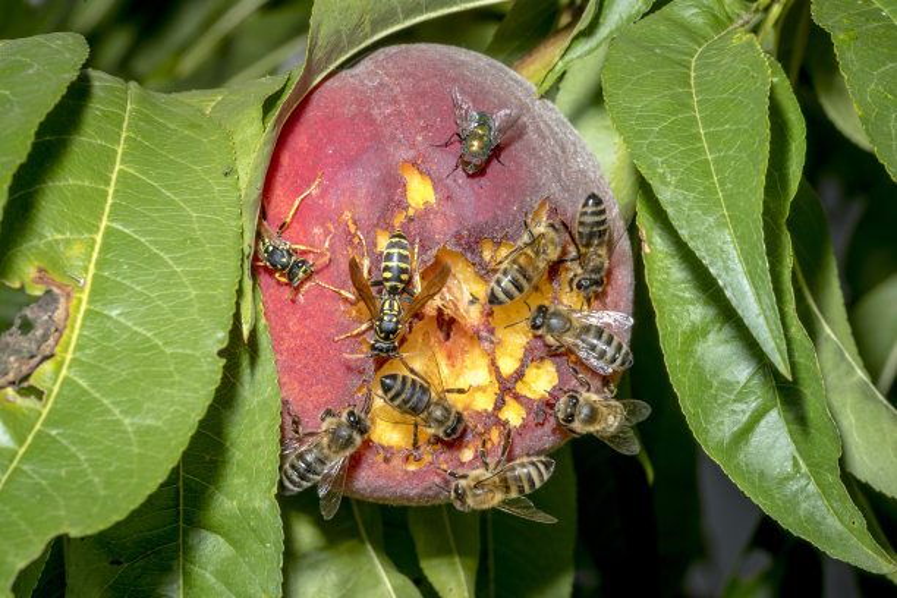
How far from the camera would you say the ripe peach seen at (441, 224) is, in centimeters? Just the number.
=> 18.6
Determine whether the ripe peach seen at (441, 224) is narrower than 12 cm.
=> Yes
